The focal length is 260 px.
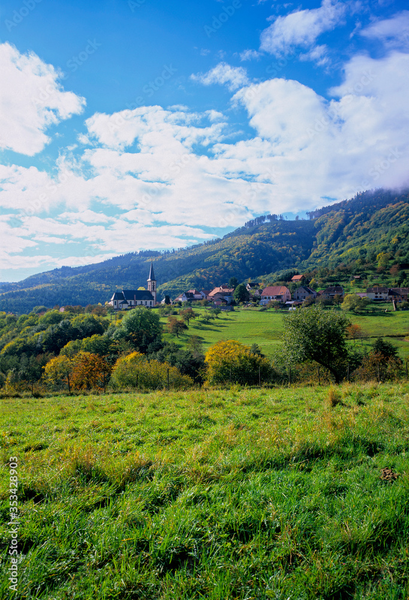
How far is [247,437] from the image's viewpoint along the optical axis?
5090mm

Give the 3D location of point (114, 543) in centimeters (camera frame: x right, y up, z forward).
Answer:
(-89, -239, 253)

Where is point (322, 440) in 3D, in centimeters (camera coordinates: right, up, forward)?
(209, -250, 457)

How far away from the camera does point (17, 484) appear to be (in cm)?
354

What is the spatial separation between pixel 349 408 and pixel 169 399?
20.3 ft

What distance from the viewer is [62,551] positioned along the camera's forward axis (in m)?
2.44

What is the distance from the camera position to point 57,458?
4.38 meters

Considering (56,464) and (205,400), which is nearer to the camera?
(56,464)

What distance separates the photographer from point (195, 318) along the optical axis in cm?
7800

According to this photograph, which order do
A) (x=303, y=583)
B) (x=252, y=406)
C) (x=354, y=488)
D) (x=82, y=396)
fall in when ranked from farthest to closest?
1. (x=82, y=396)
2. (x=252, y=406)
3. (x=354, y=488)
4. (x=303, y=583)

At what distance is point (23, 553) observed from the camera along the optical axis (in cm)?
249

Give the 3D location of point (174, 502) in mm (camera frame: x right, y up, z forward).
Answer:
(-365, -2490, 3172)

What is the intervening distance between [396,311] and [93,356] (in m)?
75.2

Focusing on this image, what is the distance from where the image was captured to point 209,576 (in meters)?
2.21

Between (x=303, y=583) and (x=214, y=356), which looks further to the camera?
(x=214, y=356)

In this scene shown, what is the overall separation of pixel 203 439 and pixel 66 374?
151 ft

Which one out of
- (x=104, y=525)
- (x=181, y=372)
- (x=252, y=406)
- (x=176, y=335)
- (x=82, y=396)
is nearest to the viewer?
(x=104, y=525)

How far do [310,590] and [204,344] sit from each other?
50971 mm

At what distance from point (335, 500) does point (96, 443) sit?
469 centimetres

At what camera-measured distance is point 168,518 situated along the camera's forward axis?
2.82 metres

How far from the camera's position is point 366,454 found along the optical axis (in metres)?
4.32

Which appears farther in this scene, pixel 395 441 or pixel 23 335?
pixel 23 335

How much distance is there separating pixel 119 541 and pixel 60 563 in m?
0.50
